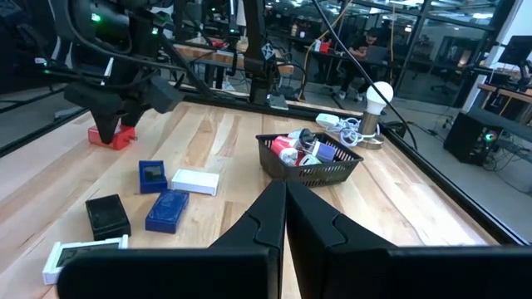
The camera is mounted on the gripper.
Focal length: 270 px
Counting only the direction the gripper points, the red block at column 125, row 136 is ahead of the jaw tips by 34 cm.
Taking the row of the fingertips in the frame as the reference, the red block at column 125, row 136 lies above it.
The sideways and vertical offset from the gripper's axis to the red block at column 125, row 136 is 25 cm to the left and 9 cm down.
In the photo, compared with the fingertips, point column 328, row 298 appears lower.
